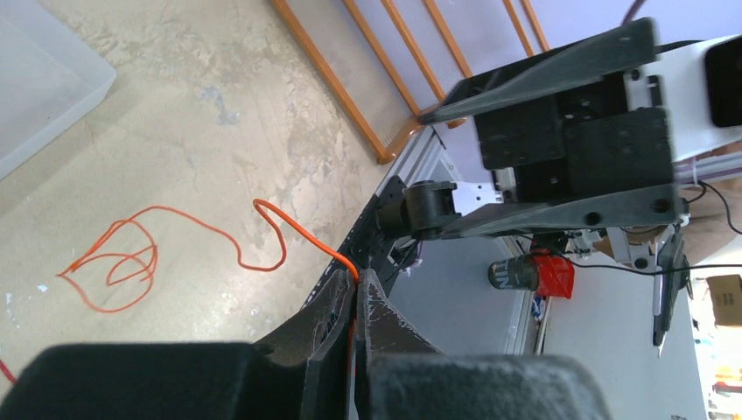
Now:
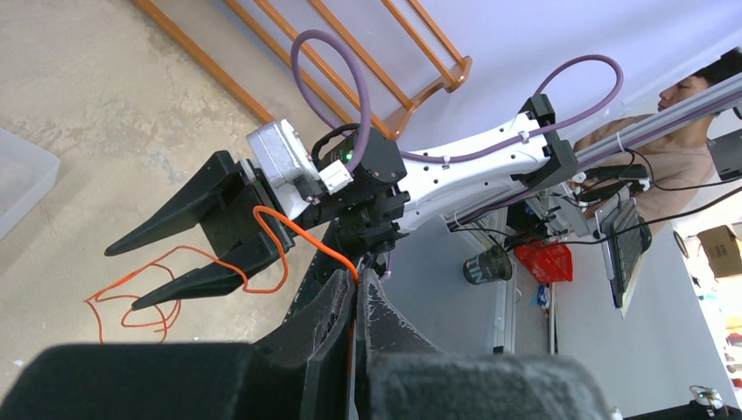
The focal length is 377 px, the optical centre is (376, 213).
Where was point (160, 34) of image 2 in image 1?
out of view
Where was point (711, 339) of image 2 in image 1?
[699, 384]
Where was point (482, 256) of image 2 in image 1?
[512, 262]
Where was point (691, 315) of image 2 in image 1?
[683, 355]
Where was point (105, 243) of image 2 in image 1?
[146, 175]
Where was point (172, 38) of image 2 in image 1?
out of view
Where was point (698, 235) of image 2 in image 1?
[707, 279]
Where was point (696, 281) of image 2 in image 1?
[695, 324]
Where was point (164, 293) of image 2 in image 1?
moved
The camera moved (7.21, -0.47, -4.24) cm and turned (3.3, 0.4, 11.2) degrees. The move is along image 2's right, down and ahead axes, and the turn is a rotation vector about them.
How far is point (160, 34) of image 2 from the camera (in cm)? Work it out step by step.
Match in image 1: out of view, so can't triangulate
Depth by eye ≈ 61.2 cm
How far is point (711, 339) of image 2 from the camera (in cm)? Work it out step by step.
Match in image 1: (699, 384)
Lens distortion: small
Corrected for the turn = (699, 384) rotated by (-3.3, -0.4, -11.2) degrees = (731, 342)
Shift in x = 731 − 711 = 20 px
Pixels from centre = 731 − 376 = 355 px
Depth = (focal length × move right − pixels from centre × move ahead) ÷ shift = (377 × 7.21 − 355 × (-4.24)) ÷ 20 = (2718.17 − (-1505.2)) ÷ 20 = 4223.37 ÷ 20 = 211.2 cm
